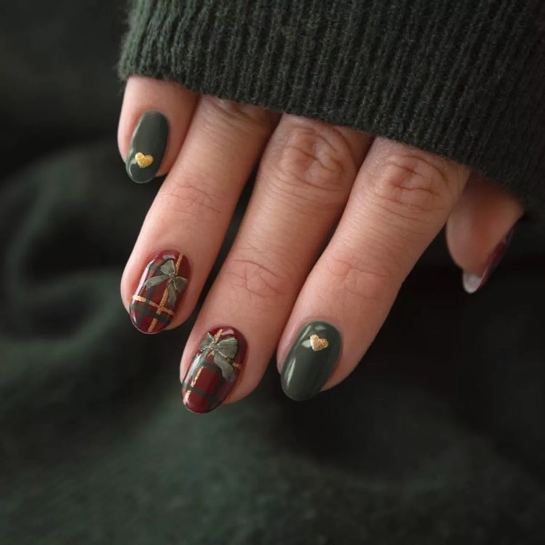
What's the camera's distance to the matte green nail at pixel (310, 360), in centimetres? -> Close to 17.4 centimetres.
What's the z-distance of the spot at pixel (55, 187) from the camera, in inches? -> Estimated at 9.5 inches.
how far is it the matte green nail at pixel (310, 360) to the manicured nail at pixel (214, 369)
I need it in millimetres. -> That's roughly 15 millimetres.
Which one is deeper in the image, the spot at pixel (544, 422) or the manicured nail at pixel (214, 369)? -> The spot at pixel (544, 422).
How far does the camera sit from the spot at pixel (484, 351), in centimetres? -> I'd say 22.3 centimetres.
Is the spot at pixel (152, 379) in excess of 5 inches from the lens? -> yes
